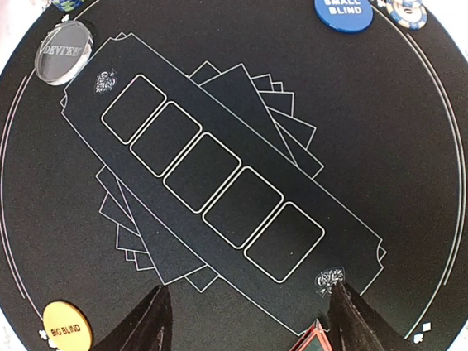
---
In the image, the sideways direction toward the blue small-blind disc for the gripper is right.
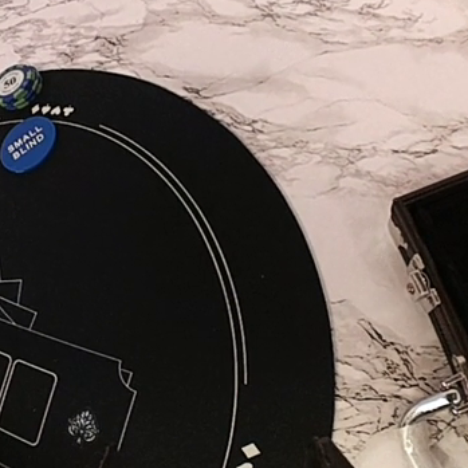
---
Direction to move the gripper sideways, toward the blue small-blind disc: left.
